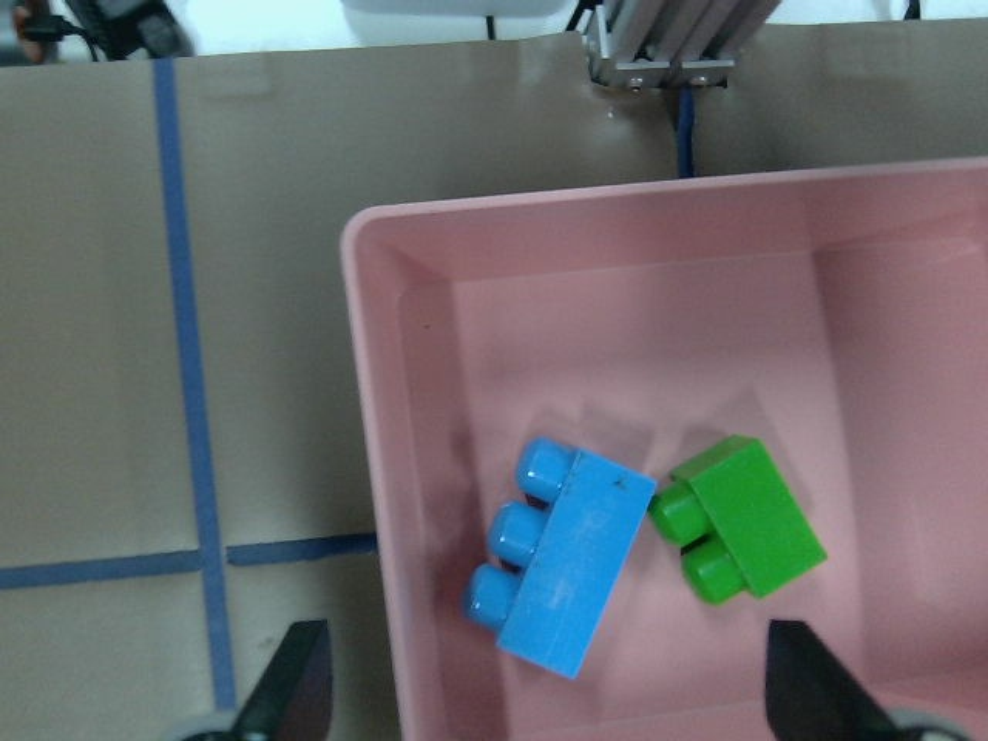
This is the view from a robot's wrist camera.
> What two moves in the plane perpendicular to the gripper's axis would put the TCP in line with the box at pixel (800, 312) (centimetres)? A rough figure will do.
14 cm right, 7 cm up.
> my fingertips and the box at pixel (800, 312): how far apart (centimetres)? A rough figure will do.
25 cm.
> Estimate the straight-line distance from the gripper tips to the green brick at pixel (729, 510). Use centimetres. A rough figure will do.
18 cm.
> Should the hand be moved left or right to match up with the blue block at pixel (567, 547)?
Right.
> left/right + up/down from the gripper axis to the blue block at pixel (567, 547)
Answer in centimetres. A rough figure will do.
2 cm right, 3 cm down.
